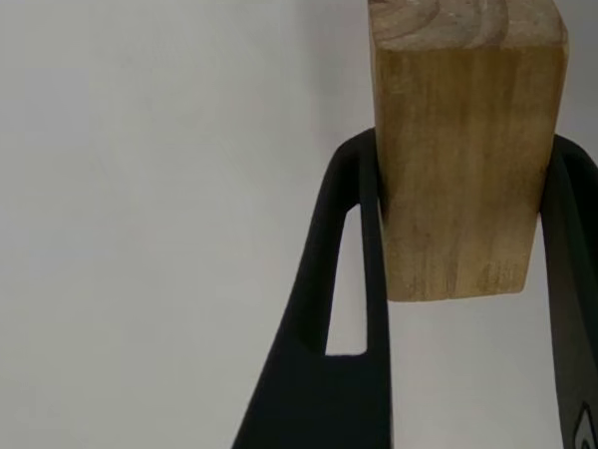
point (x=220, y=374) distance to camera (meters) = 0.236
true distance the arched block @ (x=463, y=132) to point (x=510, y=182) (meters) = 0.014
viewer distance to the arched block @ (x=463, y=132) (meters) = 0.100
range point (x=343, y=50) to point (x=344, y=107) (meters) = 0.015
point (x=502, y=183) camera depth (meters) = 0.106
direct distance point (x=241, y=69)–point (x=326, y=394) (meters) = 0.103
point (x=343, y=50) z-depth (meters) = 0.151
